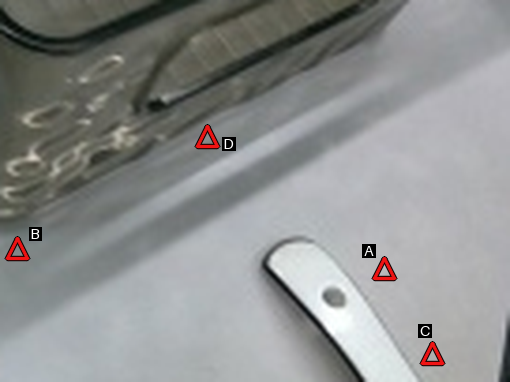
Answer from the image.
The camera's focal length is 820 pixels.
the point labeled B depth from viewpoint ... 19 centimeters.
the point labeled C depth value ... 22 centimeters.
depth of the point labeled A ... 23 centimeters.
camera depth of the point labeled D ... 23 centimeters.
